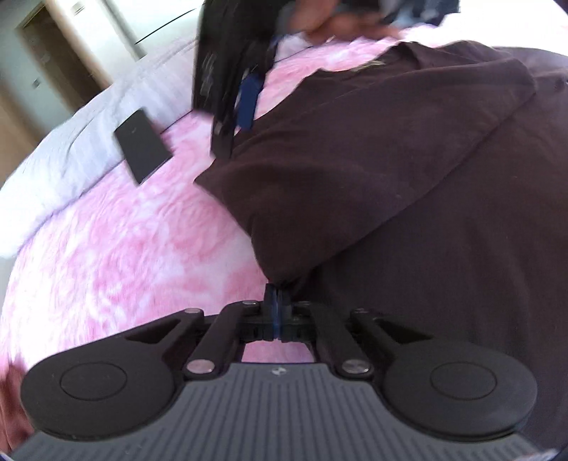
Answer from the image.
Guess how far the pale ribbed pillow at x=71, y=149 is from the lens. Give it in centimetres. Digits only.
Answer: 38.6
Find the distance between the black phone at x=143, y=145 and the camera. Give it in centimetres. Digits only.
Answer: 37.2
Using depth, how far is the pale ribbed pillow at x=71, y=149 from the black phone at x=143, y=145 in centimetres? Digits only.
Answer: 19.7
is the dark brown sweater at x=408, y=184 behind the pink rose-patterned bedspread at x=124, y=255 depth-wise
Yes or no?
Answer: No.
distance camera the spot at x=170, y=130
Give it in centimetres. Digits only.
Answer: 41.9
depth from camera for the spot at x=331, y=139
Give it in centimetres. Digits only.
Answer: 22.9
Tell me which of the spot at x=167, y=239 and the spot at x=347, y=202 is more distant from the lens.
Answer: spot at x=167, y=239
